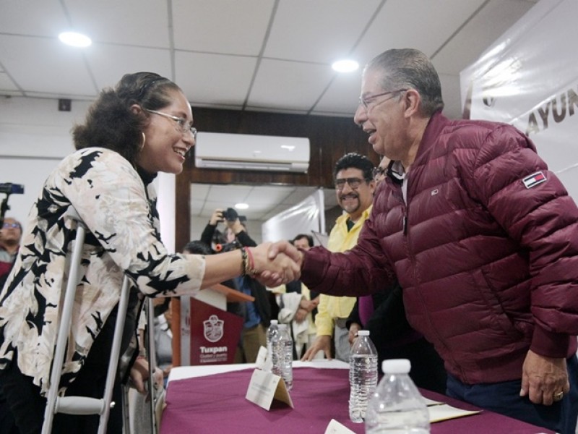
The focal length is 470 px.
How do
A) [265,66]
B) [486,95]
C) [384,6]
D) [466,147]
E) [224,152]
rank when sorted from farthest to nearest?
[224,152], [265,66], [384,6], [486,95], [466,147]

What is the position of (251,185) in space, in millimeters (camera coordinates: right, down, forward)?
(-372, -308, 4617)

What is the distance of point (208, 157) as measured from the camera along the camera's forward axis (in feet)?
14.2

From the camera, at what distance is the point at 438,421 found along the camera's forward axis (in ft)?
2.94

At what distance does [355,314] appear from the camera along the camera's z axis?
1.99 meters

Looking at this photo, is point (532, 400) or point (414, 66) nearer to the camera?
point (532, 400)

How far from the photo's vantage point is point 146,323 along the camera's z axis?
126 centimetres

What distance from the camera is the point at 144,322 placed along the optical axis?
128cm

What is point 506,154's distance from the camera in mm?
1058

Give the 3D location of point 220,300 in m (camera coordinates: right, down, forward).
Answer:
(-0.42, 0.52, 2.93)

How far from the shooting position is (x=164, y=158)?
1.30 meters

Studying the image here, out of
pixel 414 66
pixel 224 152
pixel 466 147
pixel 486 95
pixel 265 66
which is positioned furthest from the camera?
pixel 224 152

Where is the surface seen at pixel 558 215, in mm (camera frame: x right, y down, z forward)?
(555, -2, 968)

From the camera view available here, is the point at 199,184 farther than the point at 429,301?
Yes

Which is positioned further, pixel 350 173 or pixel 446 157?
pixel 350 173

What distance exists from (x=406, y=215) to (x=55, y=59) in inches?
125

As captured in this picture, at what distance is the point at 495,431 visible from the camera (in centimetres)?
84

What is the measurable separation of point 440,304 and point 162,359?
95.8 inches

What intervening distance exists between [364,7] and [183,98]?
1.93 m

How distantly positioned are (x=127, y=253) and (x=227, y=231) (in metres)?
2.95

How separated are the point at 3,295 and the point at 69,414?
1.00 ft

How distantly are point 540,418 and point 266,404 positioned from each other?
23.4 inches

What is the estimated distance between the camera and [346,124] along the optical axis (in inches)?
186
